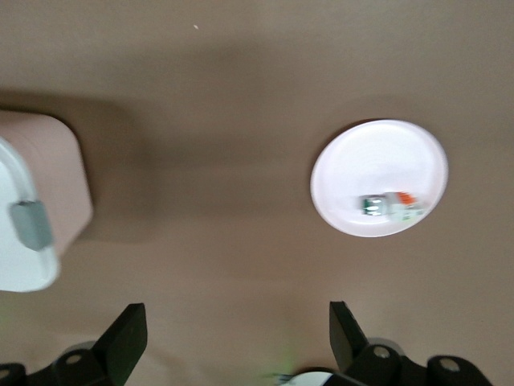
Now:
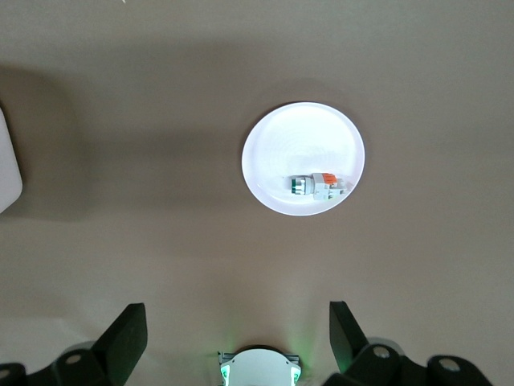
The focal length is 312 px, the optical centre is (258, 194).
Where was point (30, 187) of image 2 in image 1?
[99, 211]
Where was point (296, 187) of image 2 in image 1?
[369, 208]
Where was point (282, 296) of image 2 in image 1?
hidden
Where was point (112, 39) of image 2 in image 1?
[184, 64]
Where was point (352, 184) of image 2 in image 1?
[428, 203]
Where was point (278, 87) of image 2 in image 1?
[352, 104]
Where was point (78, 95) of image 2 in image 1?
[148, 120]
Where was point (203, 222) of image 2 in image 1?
[267, 243]
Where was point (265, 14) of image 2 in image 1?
[342, 31]
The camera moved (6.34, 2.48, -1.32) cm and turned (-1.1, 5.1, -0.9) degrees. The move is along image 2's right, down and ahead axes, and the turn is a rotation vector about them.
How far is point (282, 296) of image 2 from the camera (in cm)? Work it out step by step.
In image 1: hidden, so can't triangulate
Estimated depth ≈ 63.1 cm
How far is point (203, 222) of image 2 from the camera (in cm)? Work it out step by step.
In image 1: (267, 243)
Lens distortion: small
With the camera's turn undone = (267, 243) rotated by (1.1, -5.1, 0.9) degrees = (238, 237)
Parallax in x = 238 - 203 = 35 px
Pixels from centre = 238 - 258 = -20 px
Depth = (focal length * move right - pixels from centre * move ahead) / parallax = (312 * 6.34 - (-20) * (-1.32)) / 35 = (1978.08 - 26.4) / 35 = 1951.68 / 35 = 55.8 cm
